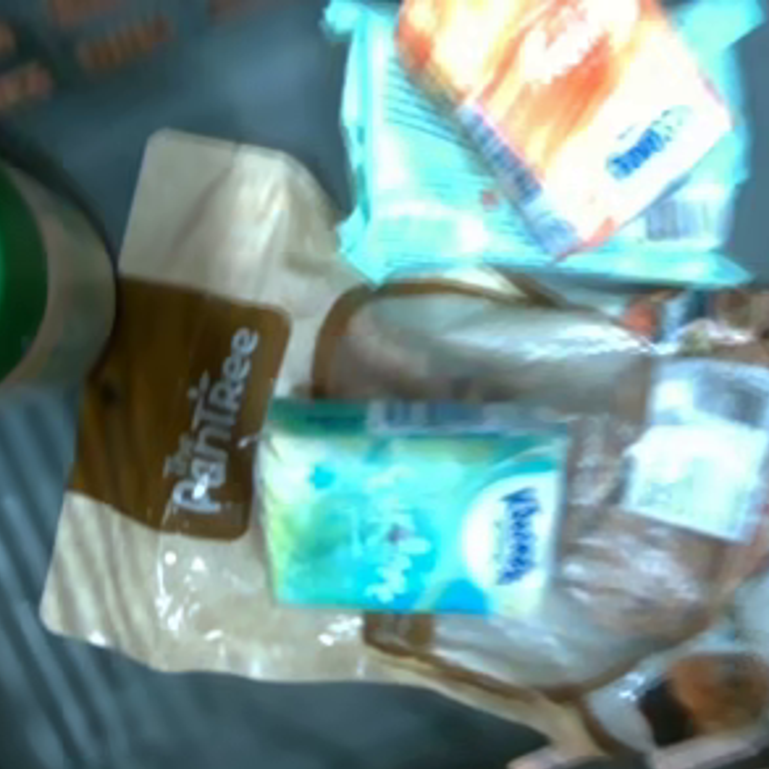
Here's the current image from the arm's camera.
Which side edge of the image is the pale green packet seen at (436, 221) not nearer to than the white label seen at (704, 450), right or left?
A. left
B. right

B.

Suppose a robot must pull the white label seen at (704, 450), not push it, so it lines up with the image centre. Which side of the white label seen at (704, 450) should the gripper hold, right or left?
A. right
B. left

B.

